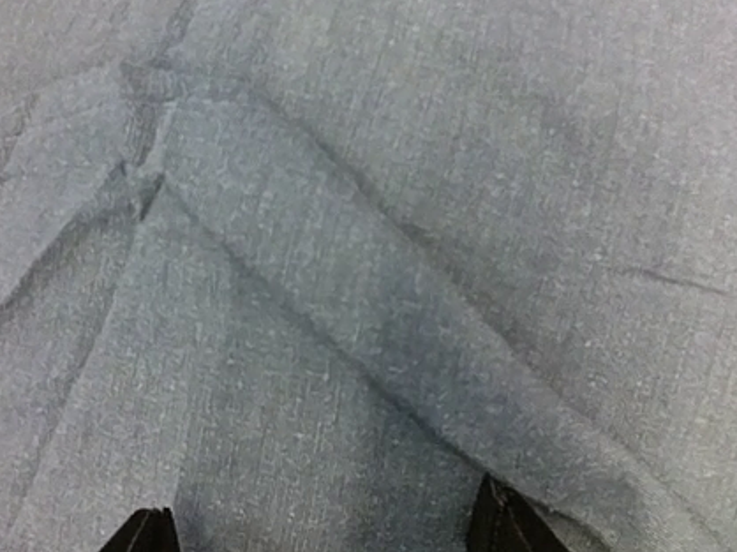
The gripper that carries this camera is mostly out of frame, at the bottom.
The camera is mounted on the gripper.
Measured at the fingertips, my distance to the grey cloth at [270, 175] is 67 millimeters.
